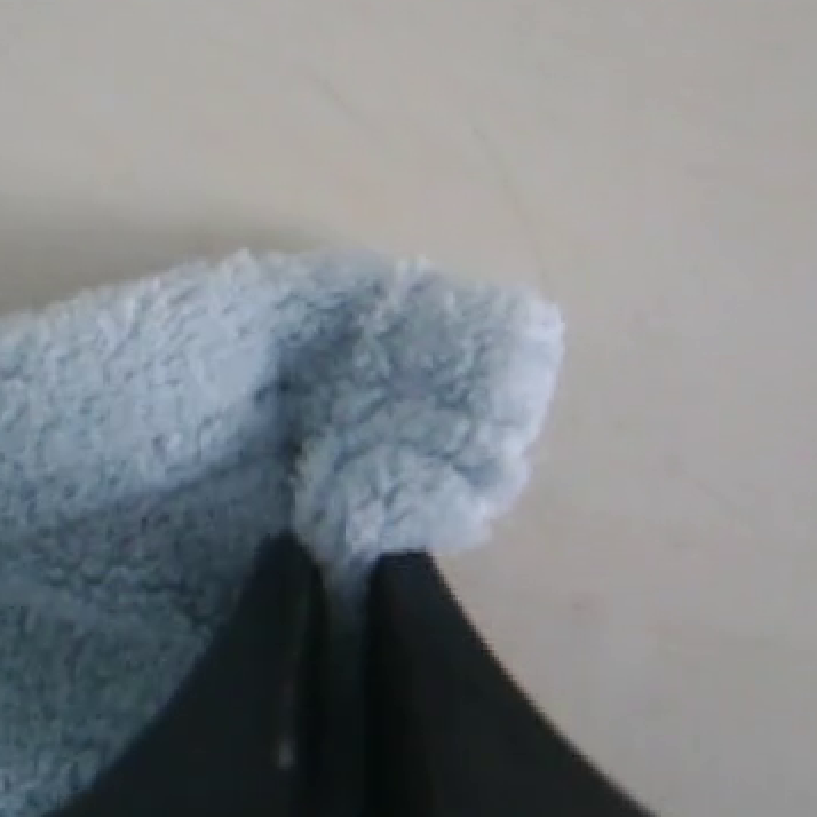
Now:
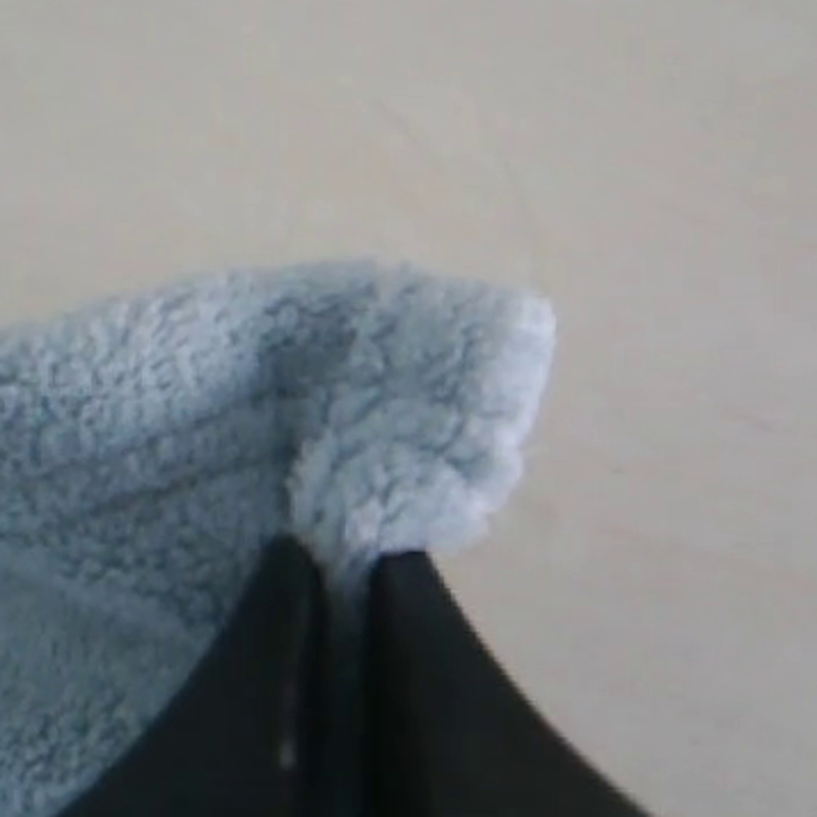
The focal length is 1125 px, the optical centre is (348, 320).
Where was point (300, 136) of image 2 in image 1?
[171, 90]
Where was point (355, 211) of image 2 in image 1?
[256, 187]
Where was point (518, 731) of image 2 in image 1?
on the gripper
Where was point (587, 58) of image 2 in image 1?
out of view
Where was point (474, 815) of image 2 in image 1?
on the gripper
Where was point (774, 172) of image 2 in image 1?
out of view
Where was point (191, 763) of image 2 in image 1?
on the gripper
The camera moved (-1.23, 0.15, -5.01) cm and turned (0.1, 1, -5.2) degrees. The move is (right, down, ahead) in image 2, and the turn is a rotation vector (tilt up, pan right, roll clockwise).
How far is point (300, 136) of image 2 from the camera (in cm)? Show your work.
Match in image 1: (171, 90)
Lens distortion: small
Without the rotation = (171, 90) rotated by (-0.1, -1, 5.2) degrees = (172, 75)
Disparity in x = 172 - 300 = -128 px
Pixels from centre = 172 - 348 = -176 px
Depth = (focal length * move right - pixels from centre * move ahead) / disparity = (1125 * (-1.23) - (-176) * (-5.01)) / (-128) = (-1383.75 - 881.76) / (-128) = -2265.51 / (-128) = 17.7 cm
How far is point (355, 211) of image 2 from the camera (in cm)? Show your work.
Match in image 1: (256, 187)
Lens distortion: small
Without the rotation = (256, 187) rotated by (-0.1, -1, 5.2) degrees = (249, 180)
Disparity in x = 249 - 355 = -106 px
Pixels from centre = 249 - 348 = -99 px
Depth = (focal length * move right - pixels from centre * move ahead) / disparity = (1125 * (-1.23) - (-99) * (-5.01)) / (-106) = (-1383.75 - 495.99) / (-106) = -1879.74 / (-106) = 17.7 cm
